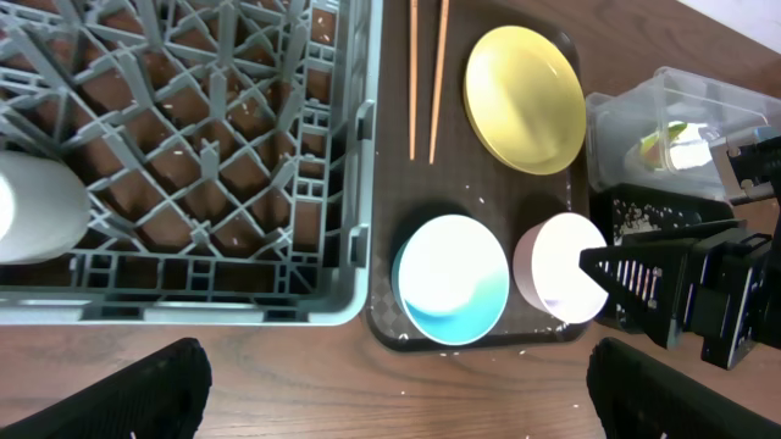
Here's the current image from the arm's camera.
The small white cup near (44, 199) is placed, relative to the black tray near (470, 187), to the left in this shot.
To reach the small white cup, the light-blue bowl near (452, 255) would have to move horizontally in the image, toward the left.
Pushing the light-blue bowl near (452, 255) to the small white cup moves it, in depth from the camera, closer
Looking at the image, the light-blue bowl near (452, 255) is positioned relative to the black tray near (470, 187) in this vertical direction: down.
